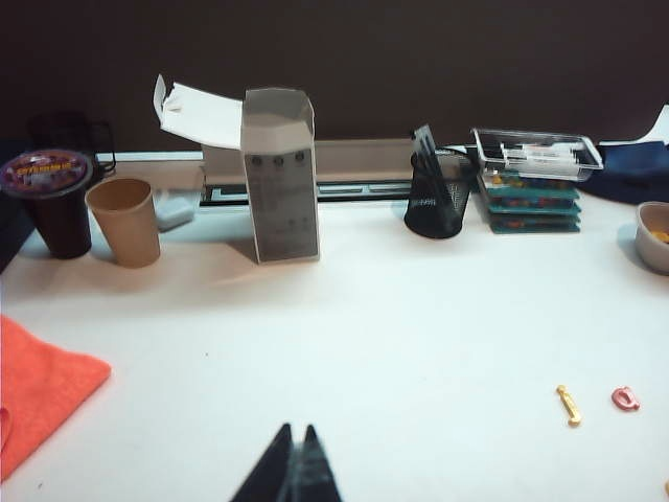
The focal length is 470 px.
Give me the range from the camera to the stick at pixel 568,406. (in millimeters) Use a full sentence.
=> The stick at pixel 568,406 has a depth from the camera of 460 mm.
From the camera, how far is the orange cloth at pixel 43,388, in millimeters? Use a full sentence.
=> Measured from the camera, the orange cloth at pixel 43,388 is 437 mm away.
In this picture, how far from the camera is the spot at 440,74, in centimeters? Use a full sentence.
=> The distance between the lens and the spot at 440,74 is 73.8 cm.
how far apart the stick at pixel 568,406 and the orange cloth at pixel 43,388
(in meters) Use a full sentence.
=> The vector from the stick at pixel 568,406 to the orange cloth at pixel 43,388 has a length of 0.493 m.
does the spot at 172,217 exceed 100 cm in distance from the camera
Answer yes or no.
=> No.
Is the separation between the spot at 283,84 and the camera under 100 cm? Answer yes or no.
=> Yes.
